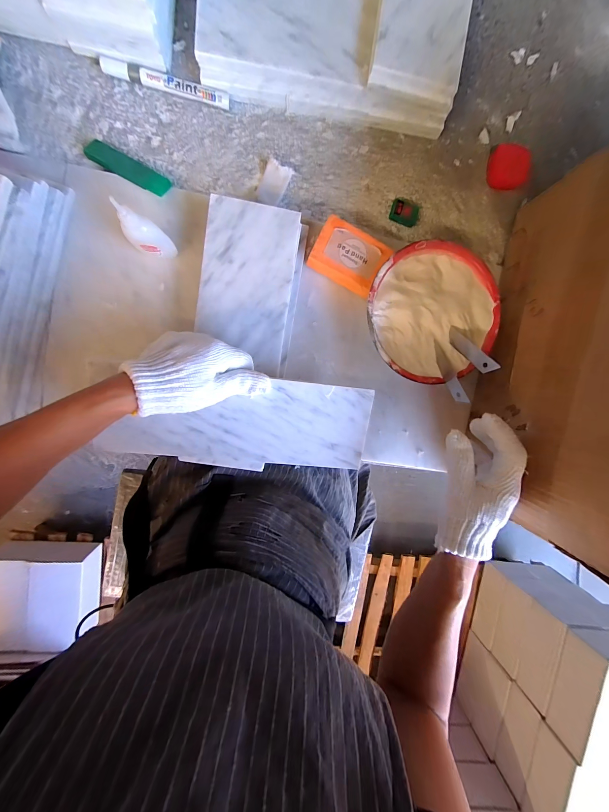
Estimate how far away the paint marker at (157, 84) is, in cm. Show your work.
Edge pixels: (98, 63), (229, 102)
Actual span across the line of sight ~ 16.5 cm
Apparent span = sqrt((229 - 98)**2 + (102 - 63)**2) = 137 px
Focal length ~ 280 px
Distance = focal length * actual span / apparent span = 280 * 16.5 / 137 = 33.7 cm
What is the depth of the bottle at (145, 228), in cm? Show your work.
Edge pixels: (108, 197), (177, 252)
Actual span across the line of sight ~ 9.5 cm
Apparent span = sqrt((177 - 108)**2 + (252 - 197)**2) = 88 px
Distance = focal length * actual span / apparent span = 280 * 9.5 / 88 = 30.2 cm
